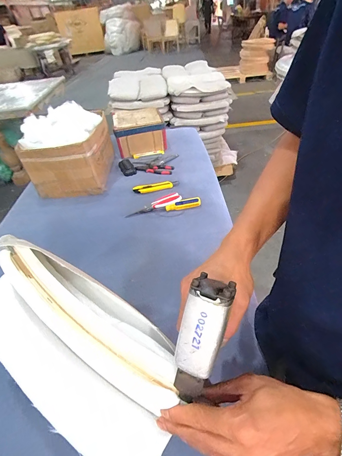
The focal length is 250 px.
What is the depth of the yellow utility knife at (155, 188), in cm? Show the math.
Edges: (132, 190), (178, 183)
Physical size across the view ≈ 16.4 cm
Size in pixels = √((178 − 132)² + (190 − 183)²) = 47 px
Depth = focal length × physical size ÷ size in pixels = 250 × 16.4 ÷ 47 = 87.2 cm
